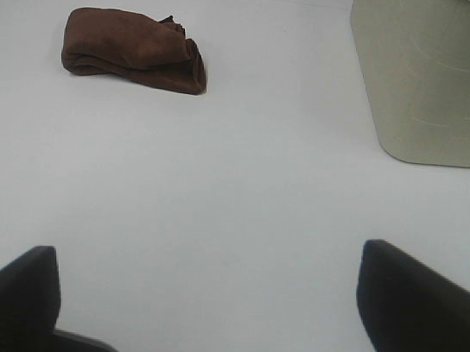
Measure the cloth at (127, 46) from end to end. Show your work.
True size ≈ 16.7 cm
Opposite edges: (64, 35), (201, 59)
Size in pixels = √((201 − 64)² + (59 − 35)²) = 139 px
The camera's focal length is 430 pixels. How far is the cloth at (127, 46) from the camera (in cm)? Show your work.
Distance from the camera = focal length × true size / size in pixels = 430 × 16.7 / 139 = 51.7 cm
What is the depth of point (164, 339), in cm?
33.3
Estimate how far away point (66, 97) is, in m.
0.495
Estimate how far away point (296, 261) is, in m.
0.376
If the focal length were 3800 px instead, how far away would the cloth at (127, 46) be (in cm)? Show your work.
Distance from the camera = focal length × true size / size in pixels = 3800 × 16.7 / 139 = 456.5 cm
